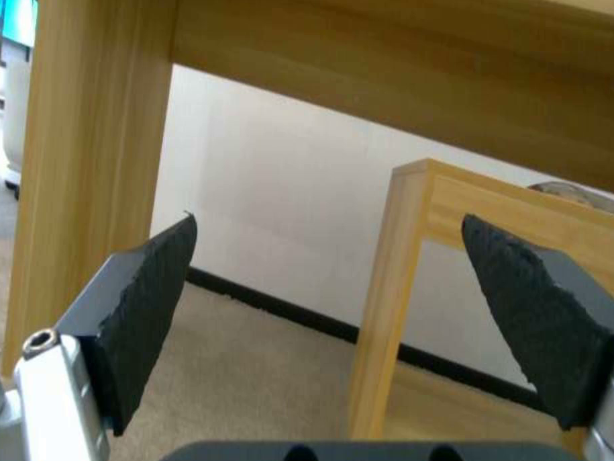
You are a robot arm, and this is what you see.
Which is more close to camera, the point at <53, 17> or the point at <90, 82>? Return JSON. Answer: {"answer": "point at <53, 17>"}
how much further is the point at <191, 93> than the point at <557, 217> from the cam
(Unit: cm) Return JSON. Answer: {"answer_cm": 72.0}
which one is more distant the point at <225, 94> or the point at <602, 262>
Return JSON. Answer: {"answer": "point at <225, 94>"}
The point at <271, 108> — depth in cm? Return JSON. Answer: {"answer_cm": 115.6}
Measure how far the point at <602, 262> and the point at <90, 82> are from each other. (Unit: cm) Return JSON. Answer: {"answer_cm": 92.9}
